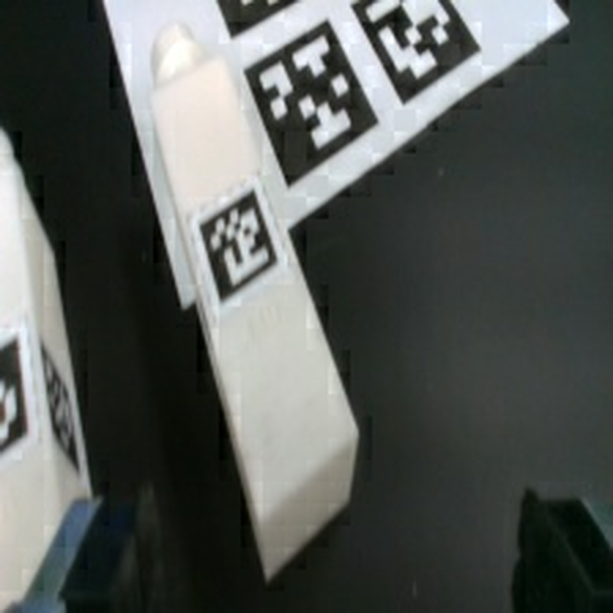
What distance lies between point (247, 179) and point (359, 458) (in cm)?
6.6

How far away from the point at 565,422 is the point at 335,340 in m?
0.08

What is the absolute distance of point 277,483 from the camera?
112 millimetres

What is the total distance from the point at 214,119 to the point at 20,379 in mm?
76

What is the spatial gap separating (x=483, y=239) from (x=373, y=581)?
0.301ft

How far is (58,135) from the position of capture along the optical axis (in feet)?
0.64

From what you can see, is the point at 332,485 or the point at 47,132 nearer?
the point at 332,485

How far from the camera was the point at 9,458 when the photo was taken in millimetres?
114

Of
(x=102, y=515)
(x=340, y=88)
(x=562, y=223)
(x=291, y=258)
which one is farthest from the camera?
(x=340, y=88)

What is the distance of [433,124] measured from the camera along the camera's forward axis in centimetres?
19.8

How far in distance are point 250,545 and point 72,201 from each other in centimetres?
11.4

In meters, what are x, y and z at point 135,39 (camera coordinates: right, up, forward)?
(-0.087, 0.073, 0.215)

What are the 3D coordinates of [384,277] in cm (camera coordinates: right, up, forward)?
(2.9, 0.5, 17.1)

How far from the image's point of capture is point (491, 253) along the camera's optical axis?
175 mm

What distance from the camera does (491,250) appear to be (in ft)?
0.58

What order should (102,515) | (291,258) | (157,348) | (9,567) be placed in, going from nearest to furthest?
(102,515), (9,567), (291,258), (157,348)

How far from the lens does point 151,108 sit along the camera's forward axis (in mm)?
159

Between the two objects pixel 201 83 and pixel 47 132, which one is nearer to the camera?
pixel 201 83

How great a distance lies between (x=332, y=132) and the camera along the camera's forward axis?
196mm

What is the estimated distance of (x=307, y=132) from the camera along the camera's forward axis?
19.6cm

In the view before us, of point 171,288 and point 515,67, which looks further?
point 515,67

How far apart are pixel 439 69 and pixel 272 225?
113 millimetres

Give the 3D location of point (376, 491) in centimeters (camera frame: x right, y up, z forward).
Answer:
(2.2, -3.6, 14.4)
